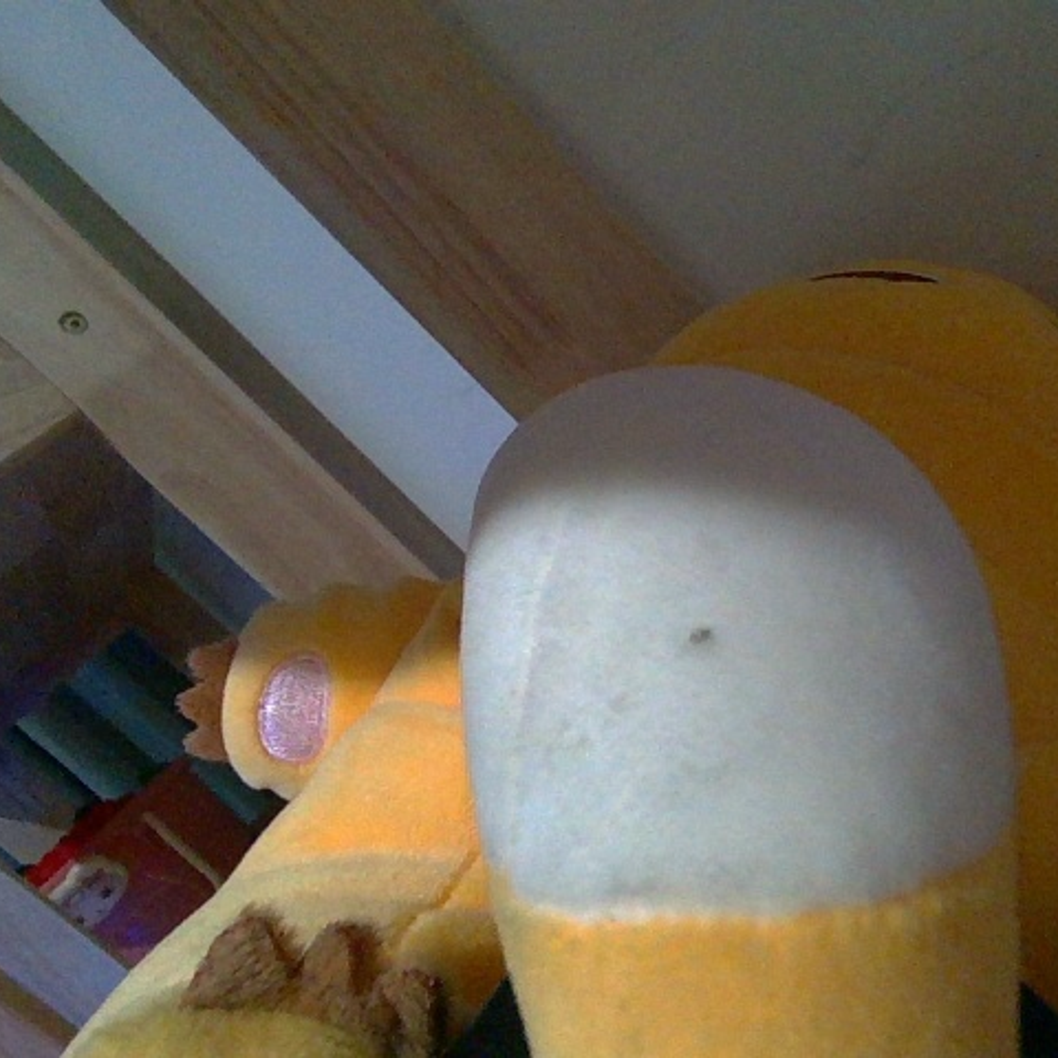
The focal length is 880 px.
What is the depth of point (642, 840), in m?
0.070
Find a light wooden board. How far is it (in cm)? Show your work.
Location: (168, 408)
Endpoints: (88, 415), (172, 326)
Apparent span = √((172 - 88)² + (415 - 326)²) = 122 px
Real span ≈ 6.0 cm
Distance = focal length · real span / apparent span = 880 · 6.0 / 122 = 43.3 cm
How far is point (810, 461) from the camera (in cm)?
8.3
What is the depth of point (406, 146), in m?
0.222
